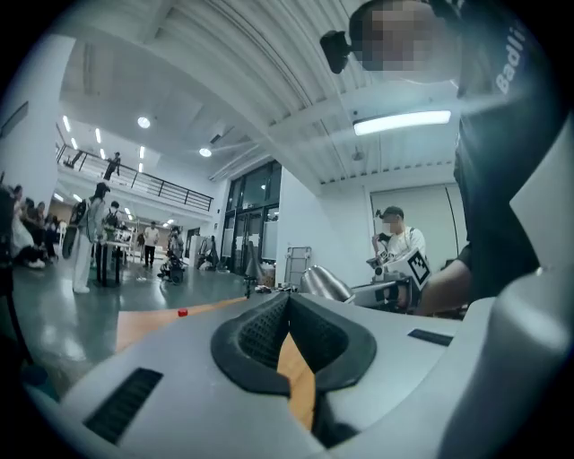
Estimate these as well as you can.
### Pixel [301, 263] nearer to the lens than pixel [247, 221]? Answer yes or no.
yes

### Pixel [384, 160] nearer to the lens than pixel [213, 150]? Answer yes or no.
yes

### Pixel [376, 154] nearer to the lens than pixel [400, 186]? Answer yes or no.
yes

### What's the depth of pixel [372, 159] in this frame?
2.11 m

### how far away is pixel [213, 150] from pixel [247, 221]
2.76 m

